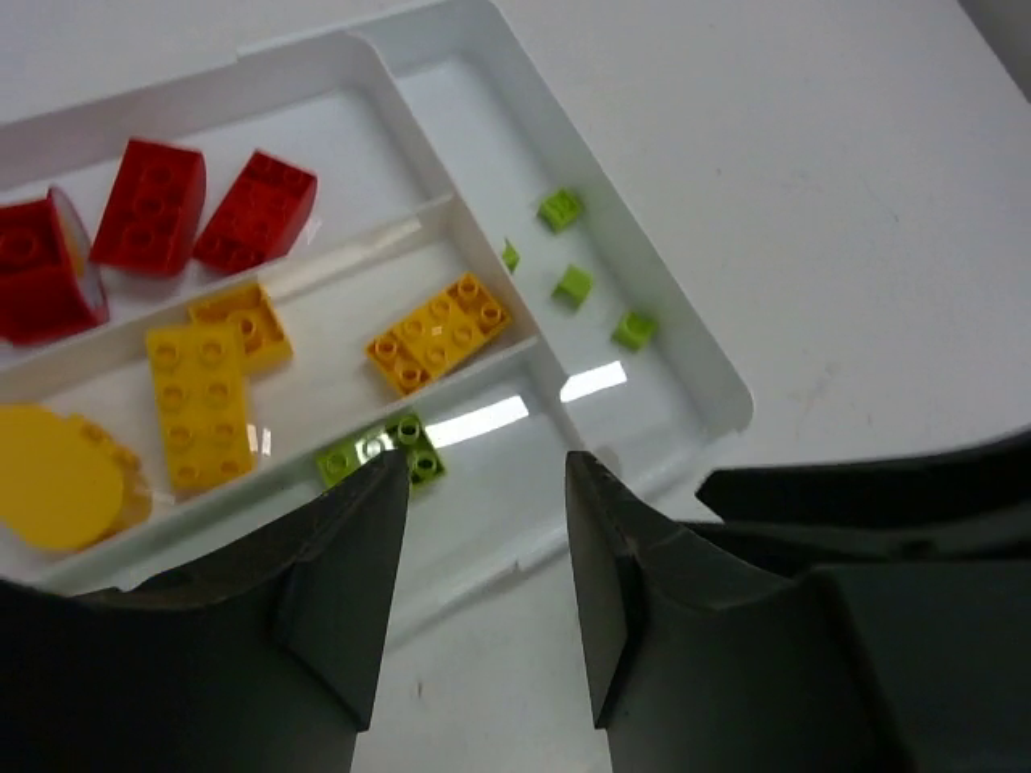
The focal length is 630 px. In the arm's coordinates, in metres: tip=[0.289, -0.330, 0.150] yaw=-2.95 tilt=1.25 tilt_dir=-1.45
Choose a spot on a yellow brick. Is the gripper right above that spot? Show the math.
Yellow brick: pixel (198, 358)
Where the gripper would land: (441, 540)
Error right in the image ≈ -0.098 m
Error up in the image ≈ 0.060 m
Image right, in the arm's axes = (cos(yaw), sin(yaw)) = (cos(-2.95), sin(-2.95)) = (-0.982, -0.190)
Image up, in the arm's axes = (-sin(yaw), cos(yaw)) = (0.190, -0.982)
Move = error right × image right + error up × image up = -0.098 × (-0.982, -0.190) + 0.060 × (0.190, -0.982) = (0.108, -0.040) m
Goal = tip + move = (0.289, -0.330) + (0.108, -0.040) = (0.397, -0.370) m
Distance to move = √(0.108² + (-0.040)²) = 0.115 m
Lined up (within 0.02 m)? 0.115 ≥ 0.02, so no
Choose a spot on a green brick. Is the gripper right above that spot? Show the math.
Green brick: pixel (559, 210)
Where the gripper would land: (441, 540)
Error right in the image ≈ 0.053 m
Error up in the image ≈ 0.170 m
Image right, in the arm's axes = (cos(yaw), sin(yaw)) = (cos(-2.95), sin(-2.95)) = (-0.982, -0.190)
Image up, in the arm's axes = (-sin(yaw), cos(yaw)) = (0.190, -0.982)
Move = error right × image right + error up × image up = 0.053 × (-0.982, -0.190) + 0.170 × (0.190, -0.982) = (-0.020, -0.177) m
Goal = tip + move = (0.289, -0.330) + (-0.020, -0.177) = (0.269, -0.507) m
Distance to move = √((-0.020)² + (-0.177)²) = 0.178 m
Lined up (within 0.02 m)? 0.178 ≥ 0.02, so no
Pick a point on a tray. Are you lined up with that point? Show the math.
Tray: pixel (413, 184)
Where the gripper would land: (441, 540)
Error right in the image ≈ -0.023 m
Error up in the image ≈ 0.181 m
Image right, in the arm's axes = (cos(yaw), sin(yaw)) = (cos(-2.95), sin(-2.95)) = (-0.982, -0.190)
Image up, in the arm's axes = (-sin(yaw), cos(yaw)) = (0.190, -0.982)
Move = error right × image right + error up × image up = -0.023 × (-0.982, -0.190) + 0.181 × (0.190, -0.982) = (0.057, -0.173) m
Goal = tip + move = (0.289, -0.330) + (0.057, -0.173) = (0.346, -0.503) m
Distance to move = √(0.057² + (-0.173)²) = 0.182 m
Lined up (within 0.02 m)? 0.182 ≥ 0.02, so no
